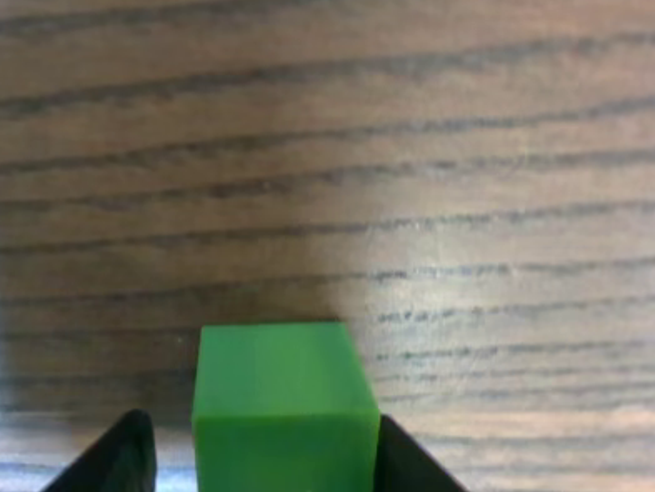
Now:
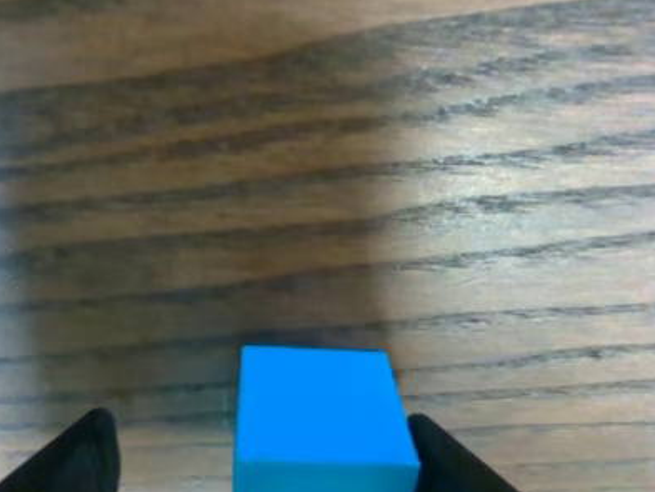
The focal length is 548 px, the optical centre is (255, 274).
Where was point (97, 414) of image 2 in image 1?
on the gripper
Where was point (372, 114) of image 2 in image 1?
out of view
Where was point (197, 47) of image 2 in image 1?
out of view
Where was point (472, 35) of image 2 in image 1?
out of view
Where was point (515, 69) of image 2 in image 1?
out of view
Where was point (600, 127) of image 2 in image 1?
out of view
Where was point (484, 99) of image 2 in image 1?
out of view
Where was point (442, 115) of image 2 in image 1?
out of view
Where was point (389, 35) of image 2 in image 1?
out of view
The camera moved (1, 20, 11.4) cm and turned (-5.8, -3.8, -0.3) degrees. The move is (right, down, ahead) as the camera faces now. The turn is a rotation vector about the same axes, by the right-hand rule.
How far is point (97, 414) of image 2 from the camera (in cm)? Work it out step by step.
Match in image 1: it moves with the camera, so can't triangulate
Depth by eye: about 9.9 cm
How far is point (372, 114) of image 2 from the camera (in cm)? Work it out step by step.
Match in image 1: out of view, so can't triangulate
Depth by eye: about 7.8 cm
